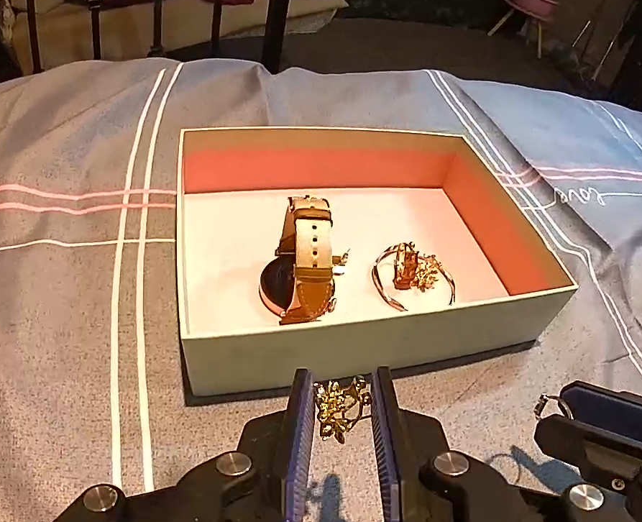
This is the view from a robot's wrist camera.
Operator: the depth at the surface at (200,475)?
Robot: approximately 7.6 cm
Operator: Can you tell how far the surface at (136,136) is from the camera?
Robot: approximately 30.9 cm
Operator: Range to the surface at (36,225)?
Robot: approximately 23.4 cm
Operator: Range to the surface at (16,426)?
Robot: approximately 14.9 cm
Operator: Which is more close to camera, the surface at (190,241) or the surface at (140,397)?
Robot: the surface at (140,397)
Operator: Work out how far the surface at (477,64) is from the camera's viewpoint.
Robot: approximately 206.5 cm
